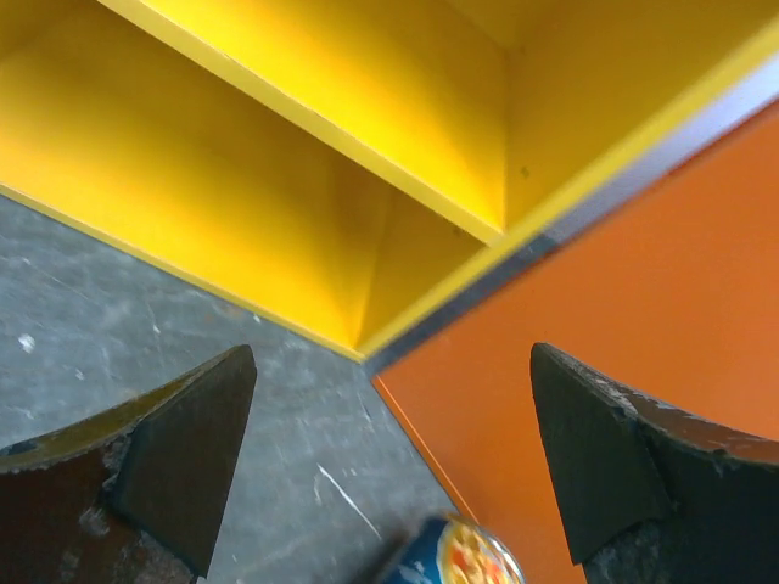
Q1. What's the fingertip-to-target distance if the target is the can?
A1. 0.200 meters

